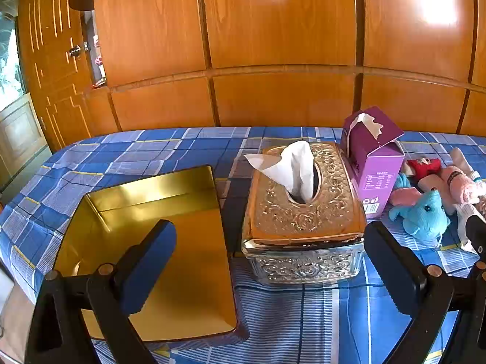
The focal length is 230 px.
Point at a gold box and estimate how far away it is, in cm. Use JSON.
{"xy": [292, 242], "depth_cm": 18.4}
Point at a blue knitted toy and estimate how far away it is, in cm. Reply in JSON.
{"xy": [426, 220], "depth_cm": 24.0}
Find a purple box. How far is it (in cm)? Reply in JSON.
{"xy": [376, 159], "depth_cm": 25.2}
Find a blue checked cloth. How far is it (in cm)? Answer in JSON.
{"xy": [329, 328], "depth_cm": 18.0}
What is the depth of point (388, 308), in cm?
18.6
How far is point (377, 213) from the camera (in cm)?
30.9
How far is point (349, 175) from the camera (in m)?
0.245
